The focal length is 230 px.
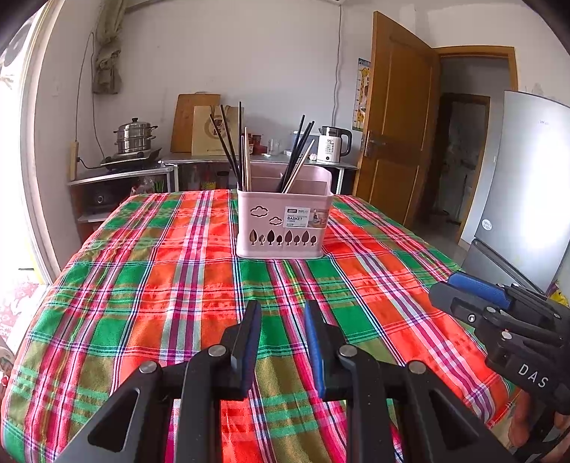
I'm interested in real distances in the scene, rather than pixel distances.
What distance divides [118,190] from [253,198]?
1307mm

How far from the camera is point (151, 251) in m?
0.337

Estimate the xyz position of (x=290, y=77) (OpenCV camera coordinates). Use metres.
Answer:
(0.045, -1.173, 1.460)

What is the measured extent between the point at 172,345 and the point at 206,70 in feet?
5.748

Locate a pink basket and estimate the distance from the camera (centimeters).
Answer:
(283, 225), 35.5 centimeters

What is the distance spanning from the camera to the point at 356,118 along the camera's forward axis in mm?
1723

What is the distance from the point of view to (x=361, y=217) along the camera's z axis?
602 millimetres

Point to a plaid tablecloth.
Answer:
(145, 284)

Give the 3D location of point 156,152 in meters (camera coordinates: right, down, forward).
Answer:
(-0.822, -0.523, 1.258)

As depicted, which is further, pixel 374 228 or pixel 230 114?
pixel 230 114

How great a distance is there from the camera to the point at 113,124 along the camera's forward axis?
1206mm

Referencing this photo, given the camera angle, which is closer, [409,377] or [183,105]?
[409,377]

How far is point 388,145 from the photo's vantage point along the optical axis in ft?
4.702

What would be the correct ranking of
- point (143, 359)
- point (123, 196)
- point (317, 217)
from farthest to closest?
point (123, 196), point (317, 217), point (143, 359)

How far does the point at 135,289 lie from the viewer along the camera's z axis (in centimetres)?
25.4

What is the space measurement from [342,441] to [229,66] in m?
1.880

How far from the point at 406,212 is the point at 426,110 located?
0.918m

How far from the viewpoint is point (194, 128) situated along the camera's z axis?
121.5cm

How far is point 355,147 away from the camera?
178.5 cm
